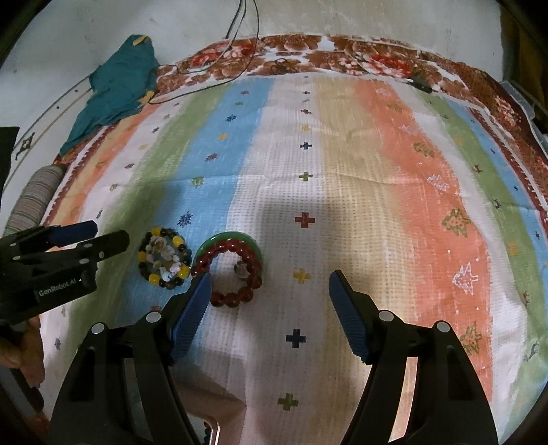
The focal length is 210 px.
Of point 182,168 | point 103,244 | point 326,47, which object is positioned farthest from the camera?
point 326,47

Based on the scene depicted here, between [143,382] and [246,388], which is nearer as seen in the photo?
[143,382]

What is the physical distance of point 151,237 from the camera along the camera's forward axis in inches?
8.97

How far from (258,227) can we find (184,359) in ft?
0.501

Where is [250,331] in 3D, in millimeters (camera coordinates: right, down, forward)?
(-19, 91, 162)

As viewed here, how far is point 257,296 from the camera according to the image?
0.584 feet

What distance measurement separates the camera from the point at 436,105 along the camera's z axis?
344mm

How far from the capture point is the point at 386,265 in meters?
0.174

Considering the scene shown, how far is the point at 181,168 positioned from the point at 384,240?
0.949ft

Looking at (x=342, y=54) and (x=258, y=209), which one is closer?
(x=258, y=209)

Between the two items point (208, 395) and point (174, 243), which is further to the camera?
point (174, 243)

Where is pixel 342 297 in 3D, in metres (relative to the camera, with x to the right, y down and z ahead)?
(0.032, 0.034, 0.089)

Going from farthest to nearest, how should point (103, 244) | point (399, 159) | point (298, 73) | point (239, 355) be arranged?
point (298, 73)
point (399, 159)
point (239, 355)
point (103, 244)

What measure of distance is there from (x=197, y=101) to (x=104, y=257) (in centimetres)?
46.1

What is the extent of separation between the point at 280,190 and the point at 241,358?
17.9 centimetres

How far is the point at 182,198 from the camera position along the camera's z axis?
0.845 feet

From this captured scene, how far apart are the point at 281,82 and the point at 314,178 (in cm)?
35.3

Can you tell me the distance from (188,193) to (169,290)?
0.130m

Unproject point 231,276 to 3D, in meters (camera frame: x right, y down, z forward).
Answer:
(-0.039, 0.049, 0.192)

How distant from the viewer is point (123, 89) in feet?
1.677

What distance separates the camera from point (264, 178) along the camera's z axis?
9.89 inches

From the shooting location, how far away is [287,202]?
228 mm

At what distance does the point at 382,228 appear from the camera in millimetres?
194
